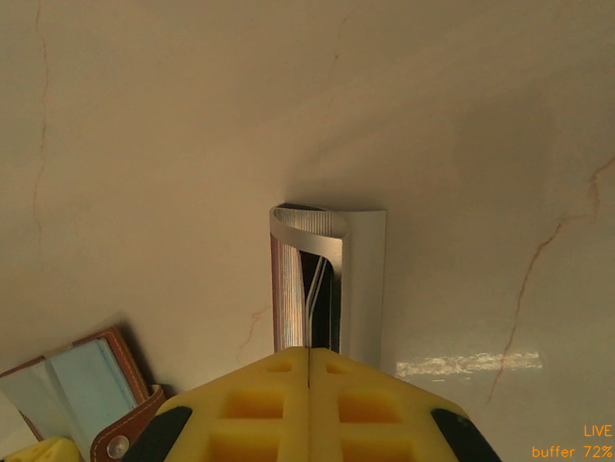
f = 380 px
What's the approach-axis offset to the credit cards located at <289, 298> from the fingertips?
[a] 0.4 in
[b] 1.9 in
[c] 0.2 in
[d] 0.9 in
[b] 1.9 in
